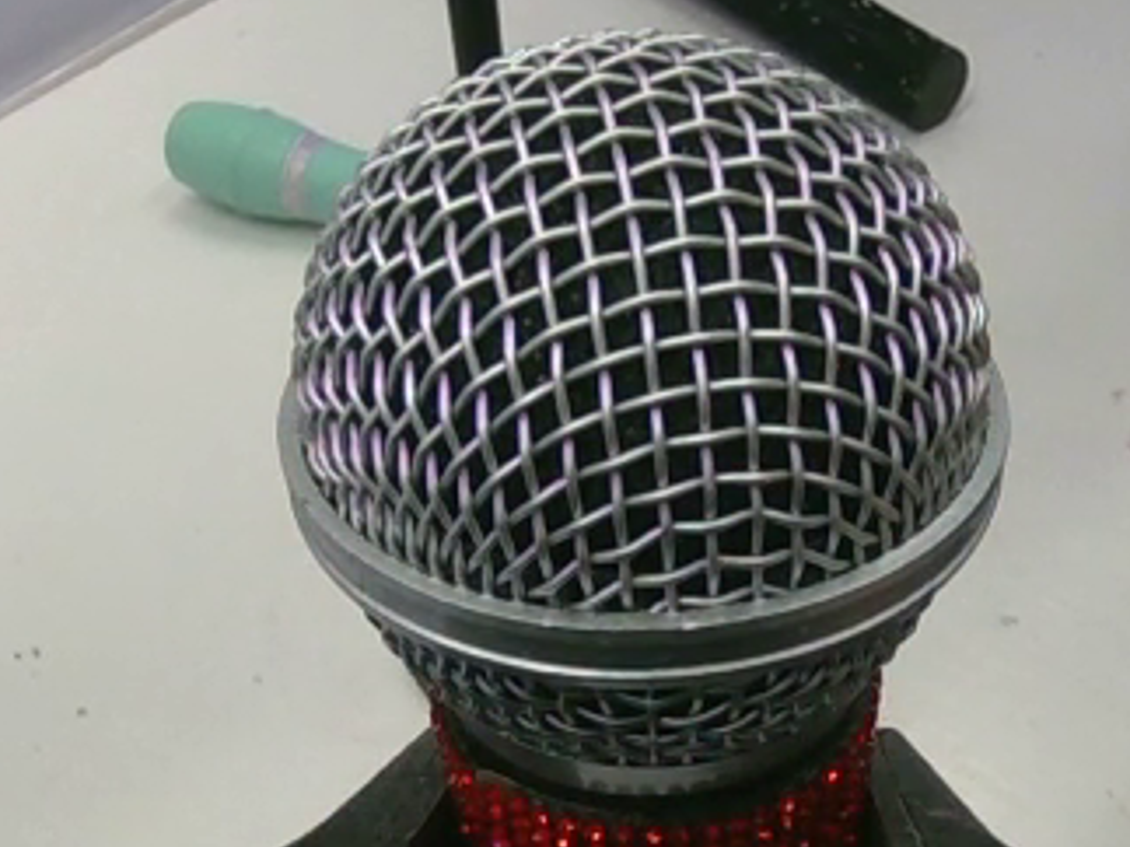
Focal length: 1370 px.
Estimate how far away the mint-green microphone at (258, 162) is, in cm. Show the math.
Real size ≈ 4.6 cm
Opposite edges: (238, 213), (278, 112)
Apparent size = √((278 − 238)² + (213 − 112)²) = 109 px
Distance = focal length × real size / apparent size = 1370 × 4.6 / 109 = 57.8 cm
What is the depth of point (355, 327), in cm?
9.0
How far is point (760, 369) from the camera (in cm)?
8.6
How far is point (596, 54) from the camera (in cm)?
9.6
